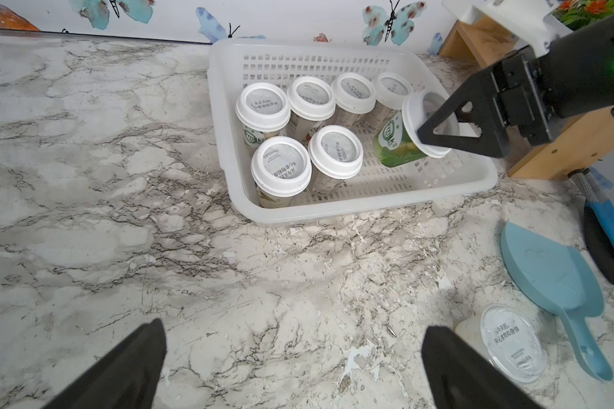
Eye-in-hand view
**Looking at the image, does the white perforated basket at x=364, y=207 sit to the right of the end effector? (yes/no)**
Yes.

**I need the approach-axis distance from the fingertips to the white perforated basket at x=364, y=207.**
Approx. 7.0 inches.

